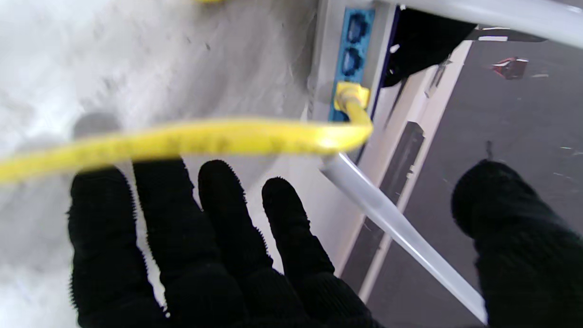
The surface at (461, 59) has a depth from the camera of 63.4 cm.
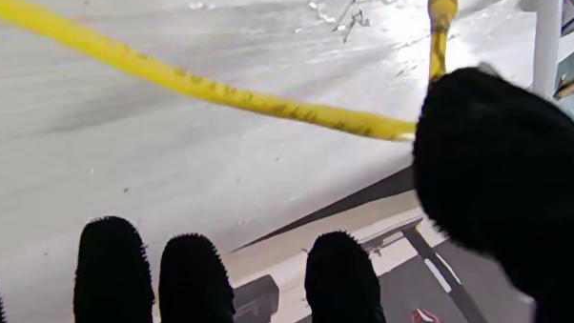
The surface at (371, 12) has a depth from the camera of 21.6 cm.
